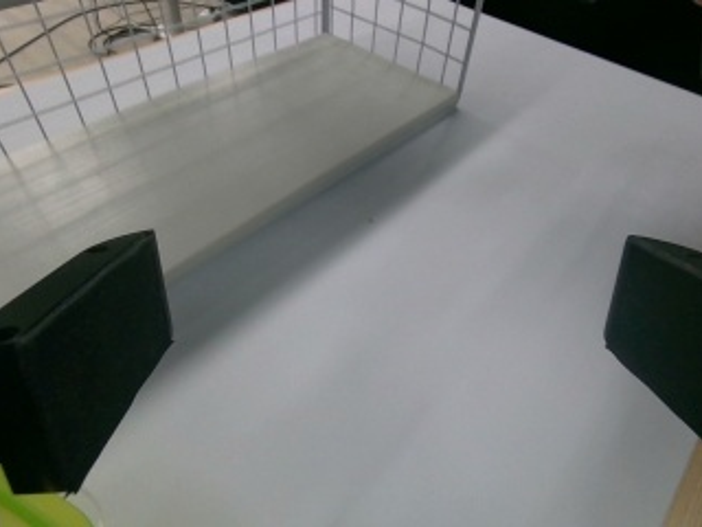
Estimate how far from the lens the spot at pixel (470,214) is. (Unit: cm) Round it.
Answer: roughly 31 centimetres
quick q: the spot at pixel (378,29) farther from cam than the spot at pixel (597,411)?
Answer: yes
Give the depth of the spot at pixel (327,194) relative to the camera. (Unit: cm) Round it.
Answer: roughly 31 centimetres
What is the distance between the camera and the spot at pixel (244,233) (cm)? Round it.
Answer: roughly 27 centimetres
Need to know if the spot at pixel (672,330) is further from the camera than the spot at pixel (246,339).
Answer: no
